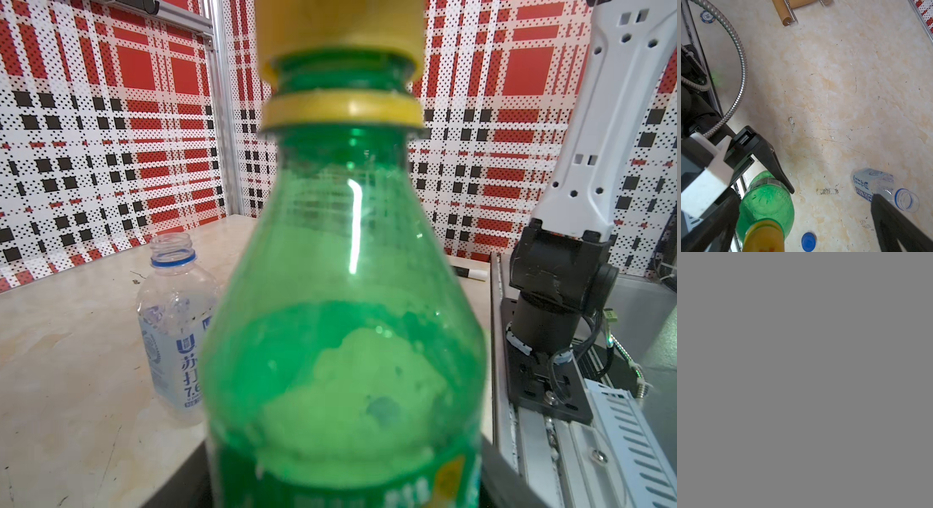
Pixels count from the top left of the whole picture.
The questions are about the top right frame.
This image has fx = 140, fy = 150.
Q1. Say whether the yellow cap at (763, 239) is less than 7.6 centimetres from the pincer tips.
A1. yes

